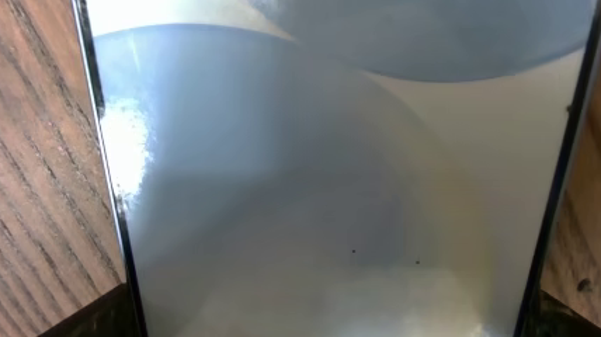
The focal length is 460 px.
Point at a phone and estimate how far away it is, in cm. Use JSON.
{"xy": [340, 51], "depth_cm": 6.6}
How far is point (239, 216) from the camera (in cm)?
7.7
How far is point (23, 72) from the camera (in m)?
0.078
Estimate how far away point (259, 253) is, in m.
0.080
